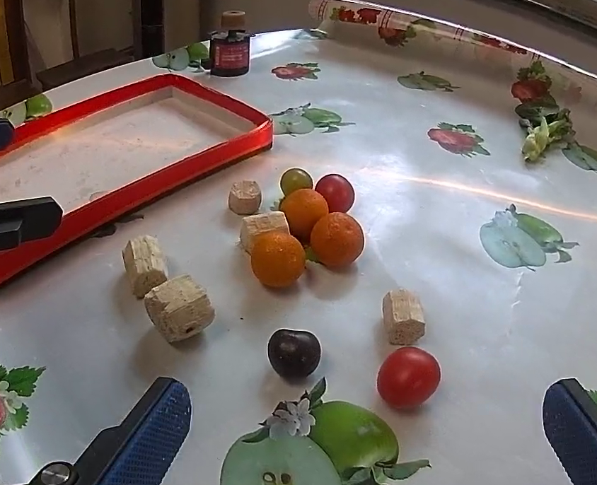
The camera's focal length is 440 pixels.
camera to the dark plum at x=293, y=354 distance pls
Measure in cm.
21.9
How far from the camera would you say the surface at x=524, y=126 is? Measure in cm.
52.1
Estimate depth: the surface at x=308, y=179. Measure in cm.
34.6
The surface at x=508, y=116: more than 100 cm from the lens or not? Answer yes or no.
no
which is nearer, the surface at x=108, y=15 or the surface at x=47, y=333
surface at x=47, y=333
